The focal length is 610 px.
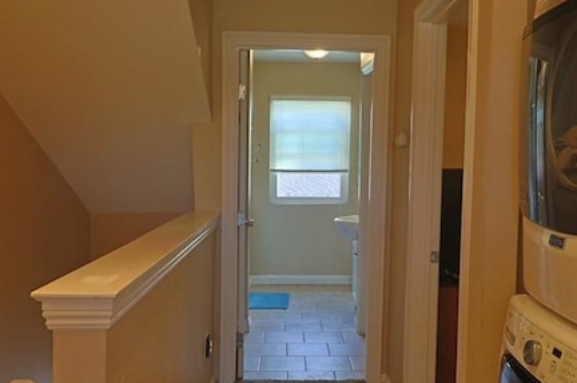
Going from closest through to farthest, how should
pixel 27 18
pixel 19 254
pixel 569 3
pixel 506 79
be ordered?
pixel 569 3 → pixel 506 79 → pixel 27 18 → pixel 19 254

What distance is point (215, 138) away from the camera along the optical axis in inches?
128

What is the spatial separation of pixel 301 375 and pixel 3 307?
1649 mm

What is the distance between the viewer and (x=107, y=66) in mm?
2778

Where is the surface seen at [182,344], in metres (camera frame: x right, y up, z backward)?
(-0.41, -0.59, -2.31)

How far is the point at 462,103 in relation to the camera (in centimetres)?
314

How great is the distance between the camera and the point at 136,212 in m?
3.80

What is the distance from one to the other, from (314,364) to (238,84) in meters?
1.77

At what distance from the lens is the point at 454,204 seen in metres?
3.05

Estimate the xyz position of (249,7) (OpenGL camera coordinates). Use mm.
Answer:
(-206, 971, -3271)

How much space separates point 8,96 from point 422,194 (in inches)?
78.2

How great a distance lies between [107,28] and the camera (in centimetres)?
259

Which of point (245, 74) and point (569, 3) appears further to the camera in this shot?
point (245, 74)

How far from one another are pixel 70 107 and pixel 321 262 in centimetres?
369

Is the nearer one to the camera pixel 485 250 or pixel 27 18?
pixel 485 250

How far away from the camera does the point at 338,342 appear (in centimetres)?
424

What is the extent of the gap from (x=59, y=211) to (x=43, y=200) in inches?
7.8

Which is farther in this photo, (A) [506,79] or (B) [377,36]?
(B) [377,36]

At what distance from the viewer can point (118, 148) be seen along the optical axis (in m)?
3.28

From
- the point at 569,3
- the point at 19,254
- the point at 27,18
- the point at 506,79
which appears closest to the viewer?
the point at 569,3

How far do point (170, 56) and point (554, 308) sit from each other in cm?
201

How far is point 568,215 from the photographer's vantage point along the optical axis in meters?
1.20

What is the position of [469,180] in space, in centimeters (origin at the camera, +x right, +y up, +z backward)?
(52, 3, -175)
